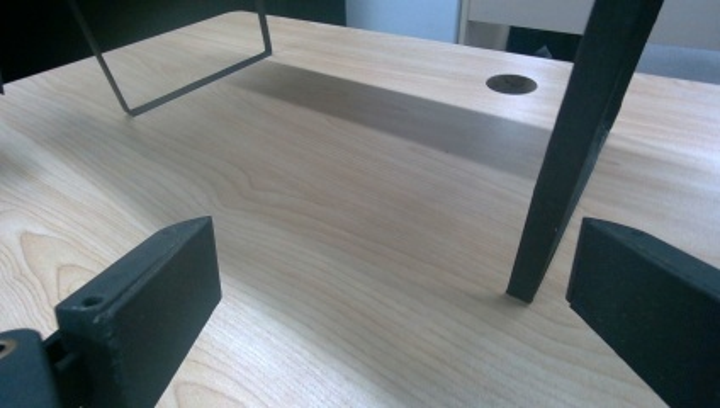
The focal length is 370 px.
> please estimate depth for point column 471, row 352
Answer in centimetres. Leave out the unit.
16.8
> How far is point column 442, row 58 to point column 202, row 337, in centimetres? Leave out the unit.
38.6
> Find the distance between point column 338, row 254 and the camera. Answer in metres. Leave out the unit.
0.218
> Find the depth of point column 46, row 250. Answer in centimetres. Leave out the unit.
23.5
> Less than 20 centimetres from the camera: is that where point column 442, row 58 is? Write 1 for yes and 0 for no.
0
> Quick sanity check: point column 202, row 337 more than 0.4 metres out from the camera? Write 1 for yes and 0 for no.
0
